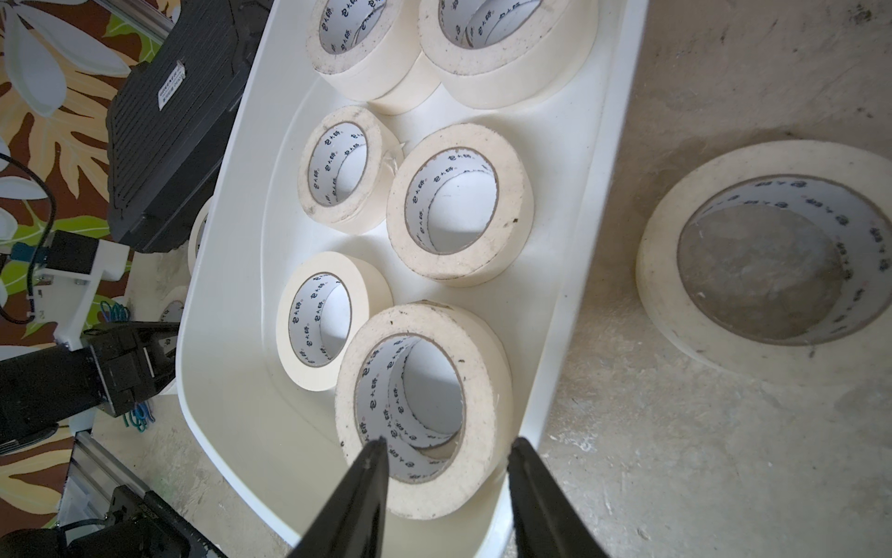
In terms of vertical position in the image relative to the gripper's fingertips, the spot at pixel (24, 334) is further up.
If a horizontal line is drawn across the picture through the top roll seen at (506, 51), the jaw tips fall below it.
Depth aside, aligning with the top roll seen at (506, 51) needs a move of 1 inch to the right and 5 inches up.
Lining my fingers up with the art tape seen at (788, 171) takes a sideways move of 7 inches to the right.
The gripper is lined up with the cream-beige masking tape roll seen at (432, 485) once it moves 0 inches to the left and 3 inches down.
